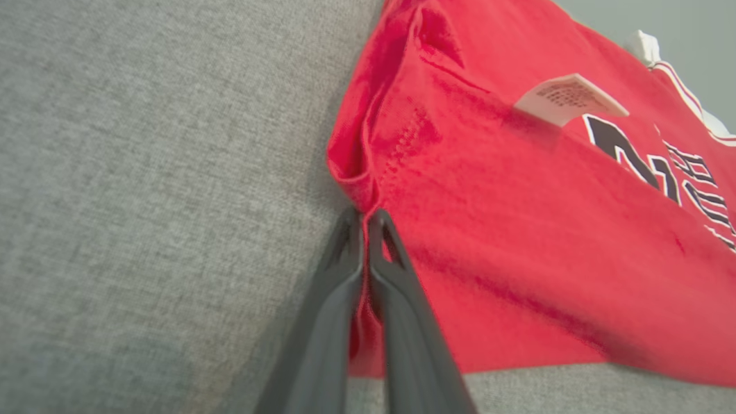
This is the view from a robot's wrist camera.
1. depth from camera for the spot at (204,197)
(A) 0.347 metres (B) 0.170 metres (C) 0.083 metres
(C) 0.083 metres
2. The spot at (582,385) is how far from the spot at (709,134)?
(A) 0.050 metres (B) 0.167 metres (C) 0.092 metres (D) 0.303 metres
(D) 0.303 metres
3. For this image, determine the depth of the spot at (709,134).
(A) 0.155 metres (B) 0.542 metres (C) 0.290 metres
(C) 0.290 metres
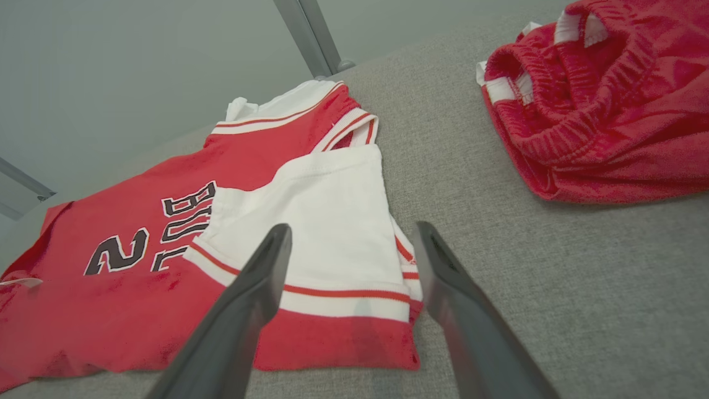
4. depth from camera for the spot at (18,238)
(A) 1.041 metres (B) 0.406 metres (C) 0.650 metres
(B) 0.406 metres
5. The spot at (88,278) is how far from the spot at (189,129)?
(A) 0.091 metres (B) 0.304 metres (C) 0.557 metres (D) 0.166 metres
(C) 0.557 metres
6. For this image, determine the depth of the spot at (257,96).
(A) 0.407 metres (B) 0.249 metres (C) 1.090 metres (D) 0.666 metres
(D) 0.666 metres
